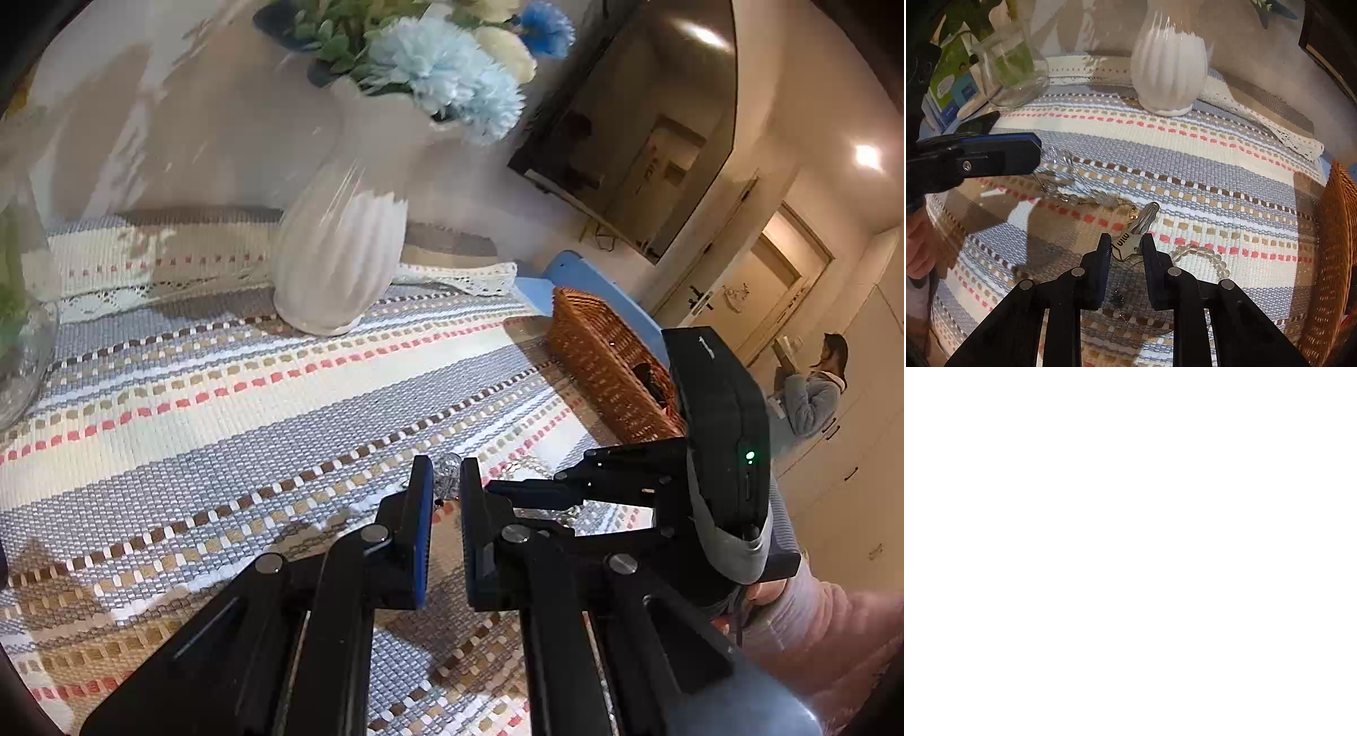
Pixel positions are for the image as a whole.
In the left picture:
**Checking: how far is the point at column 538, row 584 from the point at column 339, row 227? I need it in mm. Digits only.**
197

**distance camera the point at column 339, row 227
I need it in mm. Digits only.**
183

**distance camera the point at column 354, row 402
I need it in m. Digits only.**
0.221

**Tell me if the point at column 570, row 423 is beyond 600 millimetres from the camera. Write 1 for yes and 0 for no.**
0

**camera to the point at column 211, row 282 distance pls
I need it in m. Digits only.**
0.215

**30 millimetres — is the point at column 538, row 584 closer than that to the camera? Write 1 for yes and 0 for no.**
0

